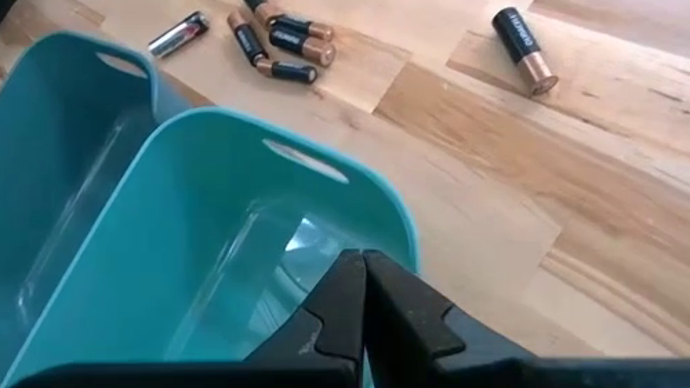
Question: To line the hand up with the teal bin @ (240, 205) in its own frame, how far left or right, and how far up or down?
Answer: Left 59 mm, down 42 mm

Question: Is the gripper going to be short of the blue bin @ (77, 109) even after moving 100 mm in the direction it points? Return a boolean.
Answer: True

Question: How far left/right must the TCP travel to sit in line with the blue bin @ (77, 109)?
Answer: Left 184 mm

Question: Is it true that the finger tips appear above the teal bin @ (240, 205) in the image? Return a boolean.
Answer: False

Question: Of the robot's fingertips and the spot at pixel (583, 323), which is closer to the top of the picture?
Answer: The robot's fingertips

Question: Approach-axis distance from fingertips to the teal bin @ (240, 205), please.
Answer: 143 mm

